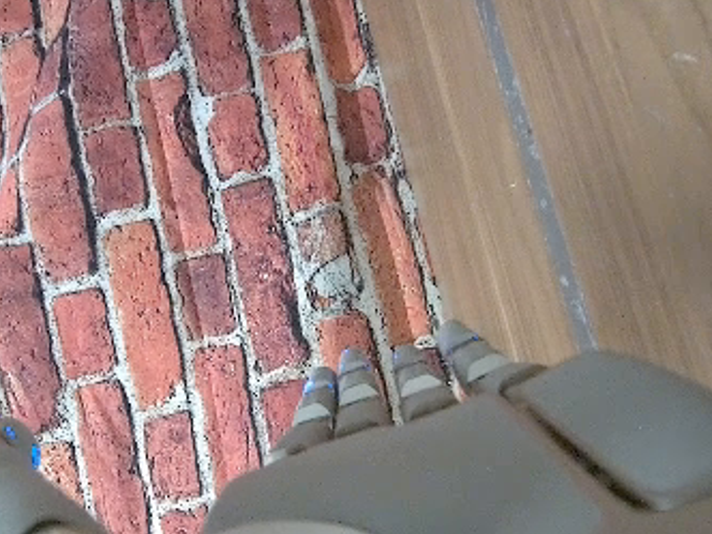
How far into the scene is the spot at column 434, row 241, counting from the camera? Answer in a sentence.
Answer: The spot at column 434, row 241 is at a depth of 49.2 centimetres.
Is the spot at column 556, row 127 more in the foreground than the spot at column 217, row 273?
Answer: yes
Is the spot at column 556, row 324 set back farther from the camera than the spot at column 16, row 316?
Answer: no
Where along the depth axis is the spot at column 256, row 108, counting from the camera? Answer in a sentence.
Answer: The range from the camera to the spot at column 256, row 108 is 53.6 centimetres.
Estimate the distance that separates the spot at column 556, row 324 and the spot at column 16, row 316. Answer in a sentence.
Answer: The estimated distance from the spot at column 16, row 316 to the spot at column 556, row 324 is 50.2 centimetres.
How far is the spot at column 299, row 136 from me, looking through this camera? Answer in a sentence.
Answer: The distance from the camera to the spot at column 299, row 136 is 53.2 centimetres.
